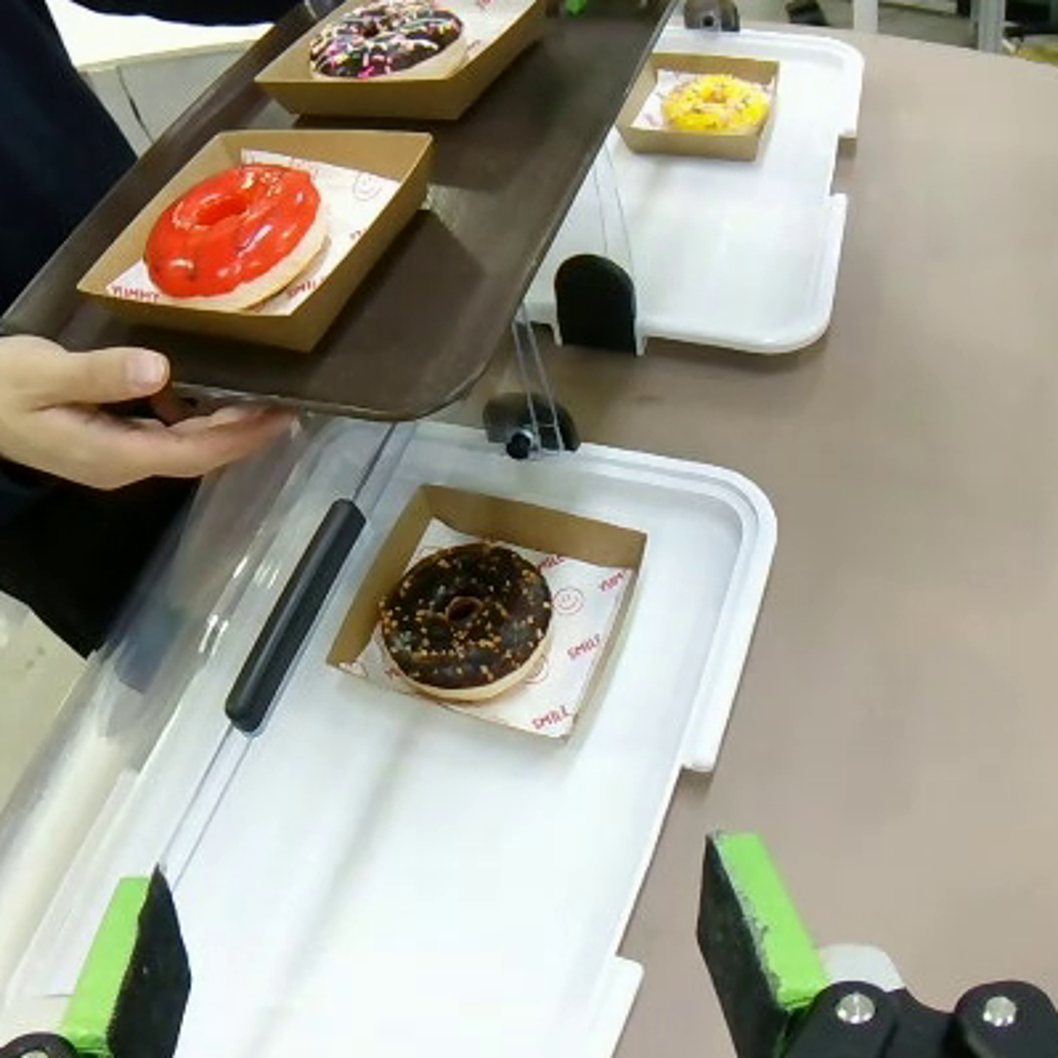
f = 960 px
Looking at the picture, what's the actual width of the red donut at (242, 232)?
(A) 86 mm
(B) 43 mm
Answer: A
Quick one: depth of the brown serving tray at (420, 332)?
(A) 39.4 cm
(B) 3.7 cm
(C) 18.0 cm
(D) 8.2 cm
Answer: A
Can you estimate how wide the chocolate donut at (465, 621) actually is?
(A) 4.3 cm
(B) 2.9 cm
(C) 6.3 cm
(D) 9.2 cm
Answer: D
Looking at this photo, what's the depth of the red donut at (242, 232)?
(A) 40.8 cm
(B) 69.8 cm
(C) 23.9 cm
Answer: A
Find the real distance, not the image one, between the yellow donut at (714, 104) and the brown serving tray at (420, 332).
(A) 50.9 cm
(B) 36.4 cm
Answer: A
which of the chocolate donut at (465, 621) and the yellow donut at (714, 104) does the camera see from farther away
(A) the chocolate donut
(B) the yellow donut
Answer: B
